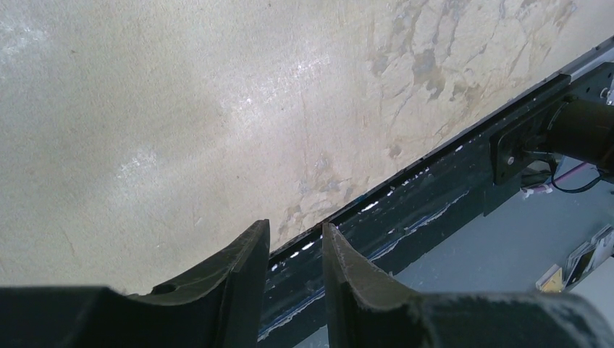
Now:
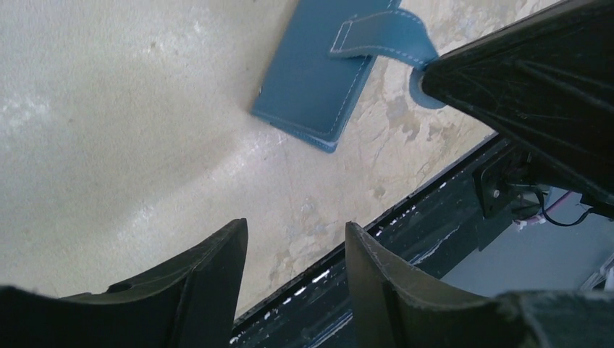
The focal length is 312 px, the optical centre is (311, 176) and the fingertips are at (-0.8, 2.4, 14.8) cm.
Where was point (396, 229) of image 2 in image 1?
[407, 190]
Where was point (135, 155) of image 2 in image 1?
[144, 96]
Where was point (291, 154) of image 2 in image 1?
[310, 105]
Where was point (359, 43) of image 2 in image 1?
out of view
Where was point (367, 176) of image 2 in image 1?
[385, 134]
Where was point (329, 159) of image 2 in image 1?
[348, 113]
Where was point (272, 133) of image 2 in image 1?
[292, 81]
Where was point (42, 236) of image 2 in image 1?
[48, 178]
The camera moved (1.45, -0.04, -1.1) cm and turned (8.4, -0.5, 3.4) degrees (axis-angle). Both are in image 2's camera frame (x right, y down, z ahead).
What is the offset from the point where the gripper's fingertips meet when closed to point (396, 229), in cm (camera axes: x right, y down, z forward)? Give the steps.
Same point in image 1: (407, 190)
Lens distortion: small
Corrected for the turn = (407, 190) rotated by (-8.4, 0.5, -3.4) degrees = (414, 231)
Parallax in x = 414 - 396 = 18 px
Pixels from centre = 414 - 311 = 103 px
Depth = (focal length * move right - pixels from centre * move ahead) / parallax = (312 * 1.45 - 103 * (-1.1)) / 18 = (452.4 - (-113.3)) / 18 = 565.7 / 18 = 31.4 cm
Right of the camera = (x - centre x) * depth / focal length = (396 - 311) * 31.4 / 312 = 8.6 cm
Down from the camera = (y - centre y) * depth / focal length = (229 - 176) * 31.4 / 312 = 5.3 cm
From the fingertips = (right, down, depth) - fingertips = (8.6, 5.3, 31.4) - (-0.8, 2.4, 14.8) = (9.4, 2.9, 16.6) cm
If I closed now, would that point be between the fingertips? no
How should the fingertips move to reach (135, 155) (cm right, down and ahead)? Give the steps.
Same point in image 1: (144, 96)
Lens distortion: small, but the point shifts too little to triangulate reliably
Depth: about 18.9 cm
Right of the camera = (x - centre x) * depth / focal length = (135 - 311) * 18.9 / 312 = -10.7 cm
Down from the camera = (y - centre y) * depth / focal length = (155 - 176) * 18.9 / 312 = -1.3 cm
From the fingertips = (right, down, depth) - fingertips = (-10.7, -1.3, 18.9) - (-0.8, 2.4, 14.8) = (-9.9, -3.7, 4.1) cm
If I closed now, would that point be between the fingertips? no
